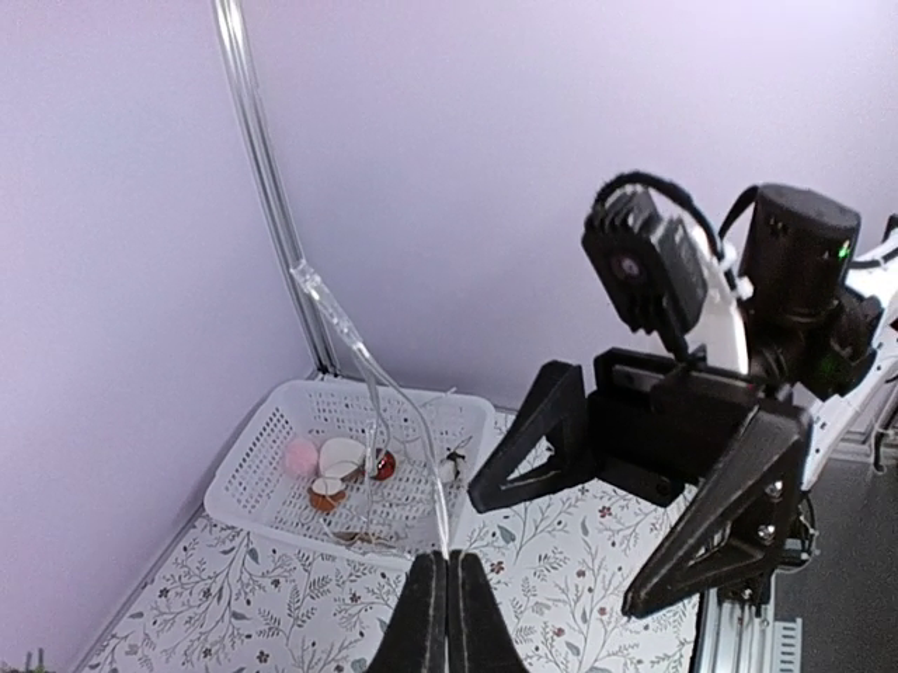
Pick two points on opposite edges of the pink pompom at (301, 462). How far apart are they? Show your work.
Actual size ≈ 5.5 cm
Edge pixels: (301, 439), (301, 476)
Apparent size = 476 - 439 = 37 px
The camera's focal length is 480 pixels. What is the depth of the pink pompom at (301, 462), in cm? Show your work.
Depth = focal length * actual size / apparent size = 480 * 5.5 / 37 = 71.4 cm
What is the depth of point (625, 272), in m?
0.159
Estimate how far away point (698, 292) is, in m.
0.152
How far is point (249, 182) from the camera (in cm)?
70.8
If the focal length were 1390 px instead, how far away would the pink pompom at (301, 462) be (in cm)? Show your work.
Depth = focal length * actual size / apparent size = 1390 * 5.5 / 37 = 206.6 cm
